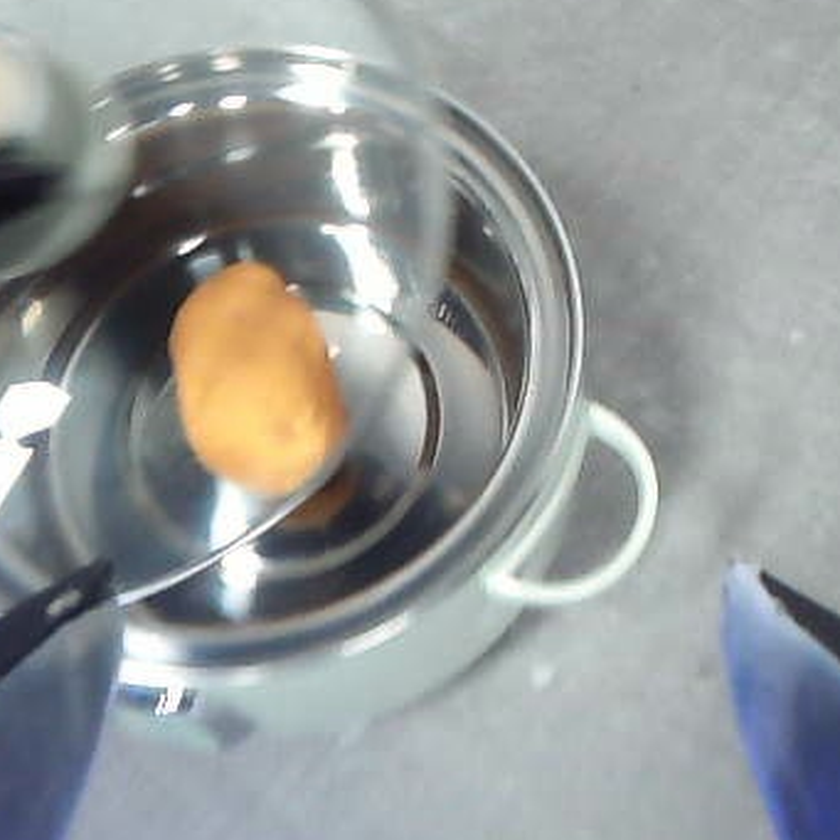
What side-to-side motion aligns the claw with the potato (metres)? -> 0.061 m to the left.
From the tips of the fingers, how far forward along the approach axis is the potato (metres)? -> 0.261 m.
